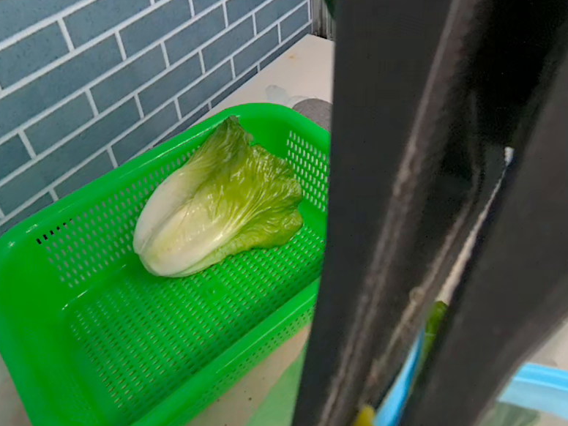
Pushed sideways the long way to the frame's border, which border does the green basket seen at <124, 348> hit, right or left? Right
For a grab at the centre of this view, which way would the grab be too far relative to the green basket seen at <124, 348>, right or left? Right
